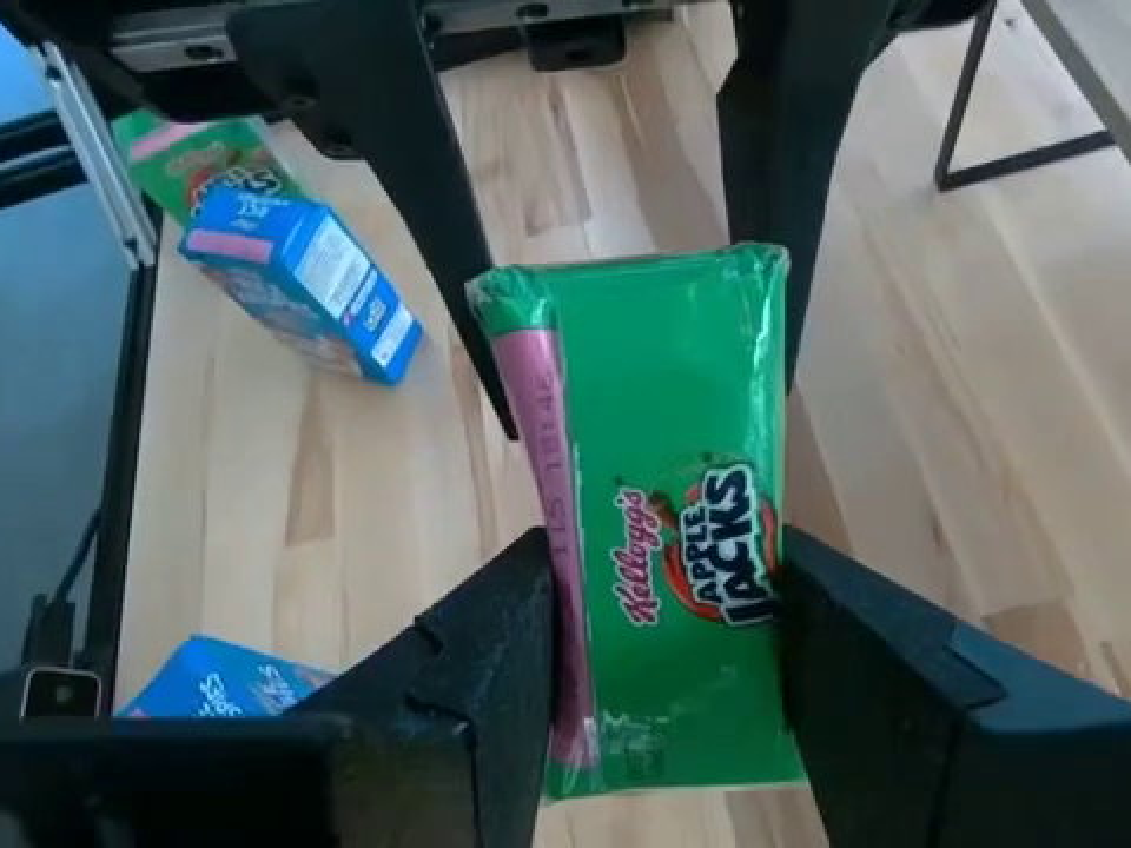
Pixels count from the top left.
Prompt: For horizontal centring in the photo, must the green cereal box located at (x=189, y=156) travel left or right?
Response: right

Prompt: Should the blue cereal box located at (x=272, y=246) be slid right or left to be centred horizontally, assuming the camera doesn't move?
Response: right

